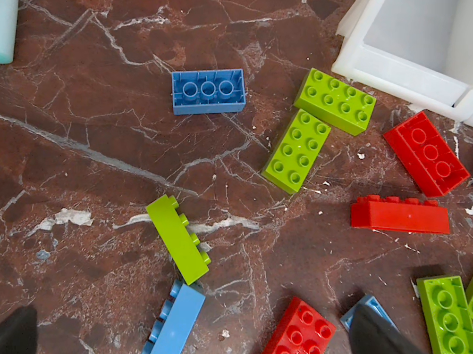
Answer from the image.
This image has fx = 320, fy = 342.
Along the gripper's pointing direction, the red lego at pixel column 294, row 347 lies ahead of the fingertips by 0.090 m.
To face the red lego at pixel column 294, row 347 head-on, the hand should translate 0.080 m to the right and 0.151 m down.
